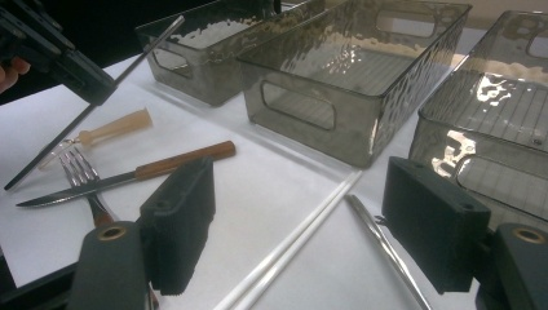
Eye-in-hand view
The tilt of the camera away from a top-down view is 48 deg.
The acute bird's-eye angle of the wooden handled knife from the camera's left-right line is 18 deg.
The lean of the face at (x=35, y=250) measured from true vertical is 90 deg.
